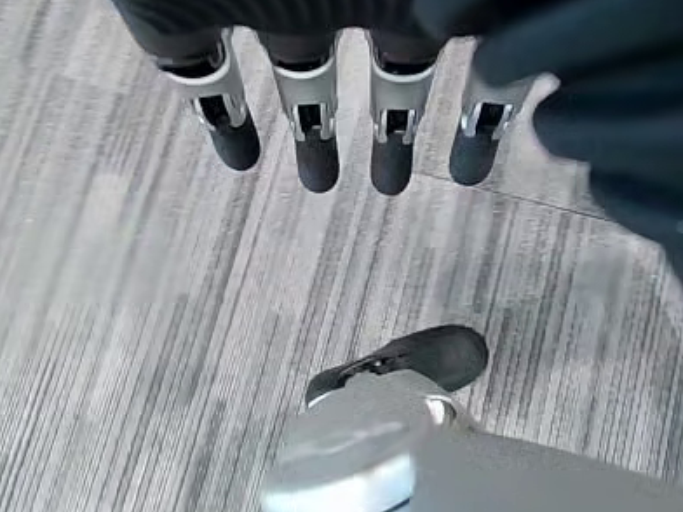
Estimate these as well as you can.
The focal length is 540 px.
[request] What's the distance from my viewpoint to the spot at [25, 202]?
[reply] Approx. 20.3 in
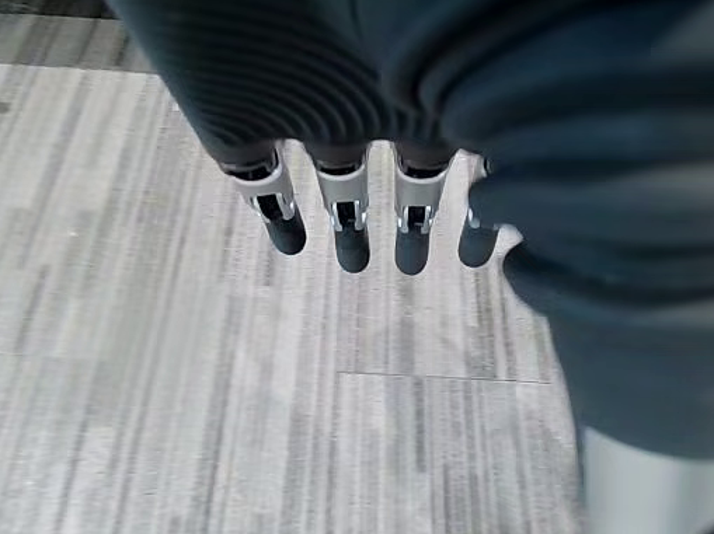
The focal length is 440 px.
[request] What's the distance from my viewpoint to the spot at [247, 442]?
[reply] Approx. 19.5 in
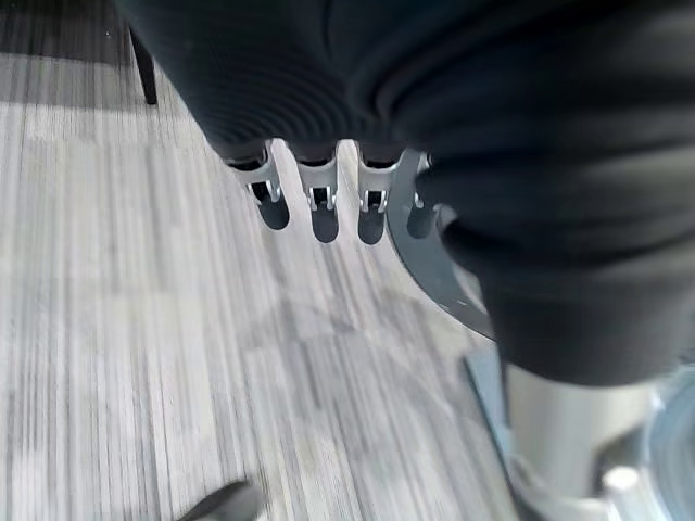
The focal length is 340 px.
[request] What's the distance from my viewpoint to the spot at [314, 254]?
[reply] Approx. 26.0 in
